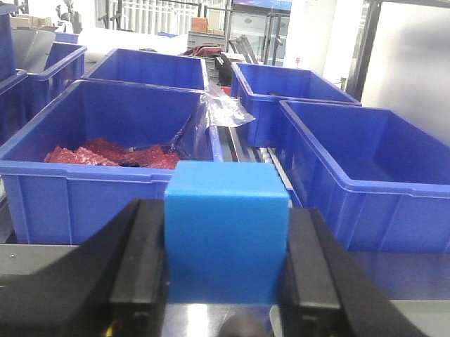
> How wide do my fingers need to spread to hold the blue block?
0.033 metres
